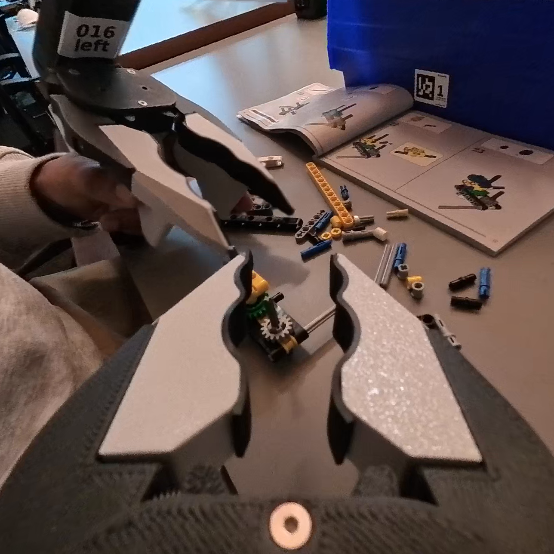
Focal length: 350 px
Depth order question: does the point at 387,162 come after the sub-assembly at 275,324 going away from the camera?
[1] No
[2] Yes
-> 2
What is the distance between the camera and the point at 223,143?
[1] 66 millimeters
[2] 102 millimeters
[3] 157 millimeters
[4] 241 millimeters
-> 4
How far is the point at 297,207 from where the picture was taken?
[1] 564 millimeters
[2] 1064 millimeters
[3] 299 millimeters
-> 3
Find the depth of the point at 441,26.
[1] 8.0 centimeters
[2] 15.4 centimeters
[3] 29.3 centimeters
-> 3
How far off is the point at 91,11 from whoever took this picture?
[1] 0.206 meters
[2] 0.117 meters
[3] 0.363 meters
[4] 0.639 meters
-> 1
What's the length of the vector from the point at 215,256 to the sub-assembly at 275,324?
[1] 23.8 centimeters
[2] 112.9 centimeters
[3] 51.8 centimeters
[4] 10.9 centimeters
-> 4
